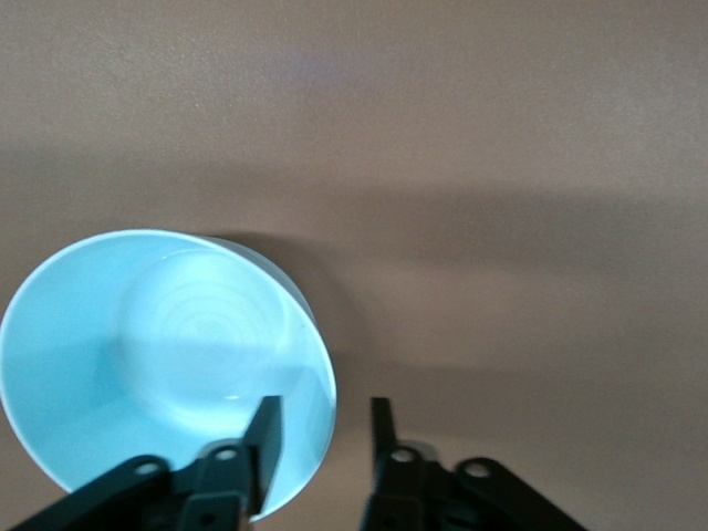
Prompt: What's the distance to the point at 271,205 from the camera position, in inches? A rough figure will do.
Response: 7 in

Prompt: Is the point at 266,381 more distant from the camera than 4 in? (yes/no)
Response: yes

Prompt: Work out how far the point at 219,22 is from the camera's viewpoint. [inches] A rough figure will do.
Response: 6 in

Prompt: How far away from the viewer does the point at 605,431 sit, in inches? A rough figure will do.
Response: 8 in

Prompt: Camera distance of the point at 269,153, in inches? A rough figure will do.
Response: 7 in

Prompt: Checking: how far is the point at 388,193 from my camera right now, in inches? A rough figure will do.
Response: 7 in

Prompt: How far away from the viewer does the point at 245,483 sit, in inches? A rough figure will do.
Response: 4 in

